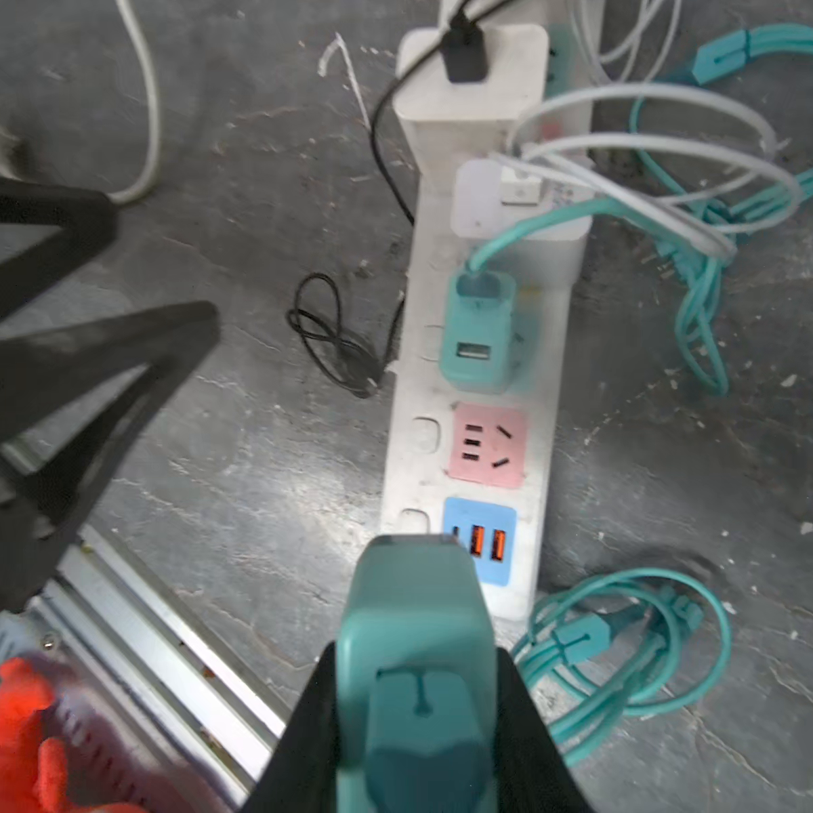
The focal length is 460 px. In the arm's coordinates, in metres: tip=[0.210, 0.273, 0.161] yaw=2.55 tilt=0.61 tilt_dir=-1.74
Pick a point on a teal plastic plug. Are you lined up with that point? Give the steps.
Teal plastic plug: pixel (473, 348)
Going straight down, the gripper lands at: (416, 666)
Error right in the image ≈ 0.001 m
Error up in the image ≈ 0.077 m
Image right, in the arm's axes = (cos(yaw), sin(yaw)) = (cos(2.55), sin(2.55)) = (-0.830, 0.558)
Image up, in the arm's axes = (-sin(yaw), cos(yaw)) = (-0.558, -0.830)
Move = error right × image right + error up × image up = 0.001 × (-0.830, 0.558) + 0.077 × (-0.558, -0.830) = (-0.044, -0.063) m
New position = tip + move = (0.210, 0.273) + (-0.044, -0.063) = (0.166, 0.210) m
Distance to move = √((-0.044)² + (-0.063)²) = 0.077 m
Lined up (within 0.02 m)? 0.077 ≥ 0.02, so no
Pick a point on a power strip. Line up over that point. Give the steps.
Power strip: pixel (473, 492)
Going straight down, the gripper lands at: (416, 666)
Error right in the image ≈ -0.006 m (measured in the arm's xy plane; from this camera angle, the point appears right of the landing spot)
Error up in the image ≈ 0.021 m
Image right, in the arm's axes = (cos(yaw), sin(yaw)) = (cos(2.55), sin(2.55)) = (-0.830, 0.558)
Image up, in the arm's axes = (-sin(yaw), cos(yaw)) = (-0.558, -0.830)
Move = error right × image right + error up × image up = -0.006 × (-0.830, 0.558) + 0.021 × (-0.558, -0.830) = (-0.007, -0.021) m
New position = tip + move = (0.210, 0.273) + (-0.007, -0.021) = (0.203, 0.252) m
Distance to move = √((-0.007)² + (-0.021)²) = 0.022 m
Lined up to begin with (within 0.02 m)? 0.022 ≥ 0.02, so no
